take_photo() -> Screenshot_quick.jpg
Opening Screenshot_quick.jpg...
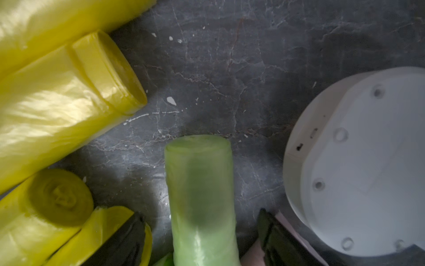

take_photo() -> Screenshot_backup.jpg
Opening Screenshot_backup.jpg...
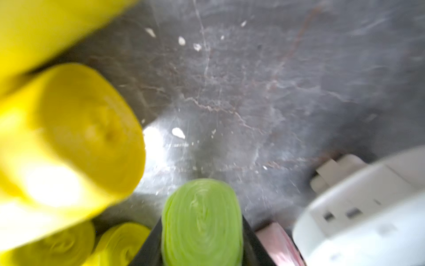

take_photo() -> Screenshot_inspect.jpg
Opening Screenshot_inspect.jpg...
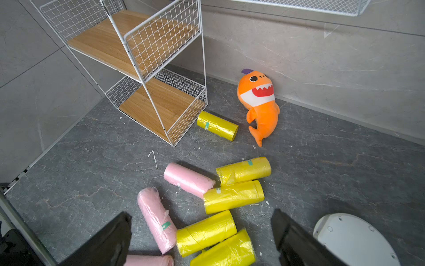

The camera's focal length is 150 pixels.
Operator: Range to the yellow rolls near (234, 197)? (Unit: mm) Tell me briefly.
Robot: Close to 352 mm.
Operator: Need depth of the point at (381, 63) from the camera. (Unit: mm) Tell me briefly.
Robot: 352 mm.
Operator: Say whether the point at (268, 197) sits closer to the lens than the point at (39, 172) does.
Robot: Yep
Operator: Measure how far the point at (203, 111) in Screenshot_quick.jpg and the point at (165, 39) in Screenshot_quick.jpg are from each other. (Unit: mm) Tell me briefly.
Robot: I get 63 mm.
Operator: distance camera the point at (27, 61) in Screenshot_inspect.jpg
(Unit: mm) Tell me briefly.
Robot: Depth: 463 mm.
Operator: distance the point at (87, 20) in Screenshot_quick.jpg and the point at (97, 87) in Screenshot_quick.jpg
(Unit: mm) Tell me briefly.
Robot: About 37 mm, straight-line.
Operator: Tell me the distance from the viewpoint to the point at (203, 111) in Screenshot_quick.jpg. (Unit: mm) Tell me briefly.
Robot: I'd say 133 mm.
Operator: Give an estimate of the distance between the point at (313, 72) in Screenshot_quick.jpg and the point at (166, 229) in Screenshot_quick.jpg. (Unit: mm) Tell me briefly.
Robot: roughly 199 mm
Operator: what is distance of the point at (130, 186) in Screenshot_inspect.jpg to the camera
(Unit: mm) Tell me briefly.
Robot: Approximately 434 mm.
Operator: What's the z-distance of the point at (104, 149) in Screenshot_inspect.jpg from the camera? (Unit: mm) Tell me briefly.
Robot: Roughly 502 mm from the viewpoint.
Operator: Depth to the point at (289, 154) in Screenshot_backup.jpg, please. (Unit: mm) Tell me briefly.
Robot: I'd estimate 116 mm.
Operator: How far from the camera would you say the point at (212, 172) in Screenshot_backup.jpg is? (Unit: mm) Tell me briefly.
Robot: The point at (212, 172) in Screenshot_backup.jpg sits about 116 mm away.
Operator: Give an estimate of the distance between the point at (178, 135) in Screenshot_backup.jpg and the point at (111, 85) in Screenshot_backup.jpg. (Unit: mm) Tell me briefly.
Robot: It's about 43 mm.
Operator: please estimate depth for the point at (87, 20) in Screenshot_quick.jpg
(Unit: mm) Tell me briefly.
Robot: I'd say 83 mm.
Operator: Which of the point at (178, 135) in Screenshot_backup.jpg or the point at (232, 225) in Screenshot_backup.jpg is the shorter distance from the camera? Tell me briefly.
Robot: The point at (232, 225) in Screenshot_backup.jpg is closest.
